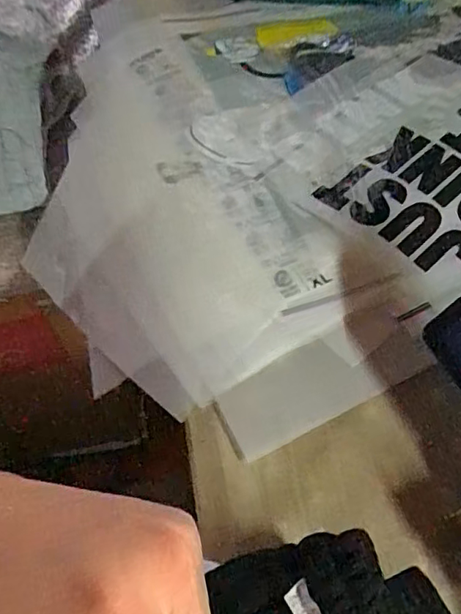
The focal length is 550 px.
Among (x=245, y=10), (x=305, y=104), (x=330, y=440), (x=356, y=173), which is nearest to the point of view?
(x=330, y=440)

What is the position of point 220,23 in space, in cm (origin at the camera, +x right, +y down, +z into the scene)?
(-1.0, -32.3, 62.4)

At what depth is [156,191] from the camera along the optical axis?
45.8 cm

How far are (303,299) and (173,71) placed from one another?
11.63 inches

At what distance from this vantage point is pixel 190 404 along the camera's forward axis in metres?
0.34

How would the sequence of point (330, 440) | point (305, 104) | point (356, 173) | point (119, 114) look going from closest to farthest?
point (330, 440) → point (356, 173) → point (305, 104) → point (119, 114)

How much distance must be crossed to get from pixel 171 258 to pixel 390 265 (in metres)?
0.16

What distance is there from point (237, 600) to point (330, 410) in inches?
4.91

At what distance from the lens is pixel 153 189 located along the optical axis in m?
0.46

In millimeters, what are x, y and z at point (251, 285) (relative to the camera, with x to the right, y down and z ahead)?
(16, -15, 385)

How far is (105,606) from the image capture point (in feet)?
0.46

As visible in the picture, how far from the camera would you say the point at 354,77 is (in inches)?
19.60

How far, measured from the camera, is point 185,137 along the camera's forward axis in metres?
0.49

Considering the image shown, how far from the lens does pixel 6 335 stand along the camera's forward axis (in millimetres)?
738

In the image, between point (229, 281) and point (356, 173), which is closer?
point (229, 281)

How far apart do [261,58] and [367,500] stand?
454 millimetres

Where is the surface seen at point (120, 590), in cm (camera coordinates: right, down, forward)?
(-2.8, 7.3, 14.4)

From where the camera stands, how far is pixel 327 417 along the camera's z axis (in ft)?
1.08

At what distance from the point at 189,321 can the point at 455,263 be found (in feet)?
0.64

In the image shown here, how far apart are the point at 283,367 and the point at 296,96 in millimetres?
282

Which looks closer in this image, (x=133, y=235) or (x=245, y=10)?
(x=133, y=235)

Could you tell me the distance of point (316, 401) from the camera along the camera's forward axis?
1.102 feet

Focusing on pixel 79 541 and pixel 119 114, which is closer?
pixel 79 541
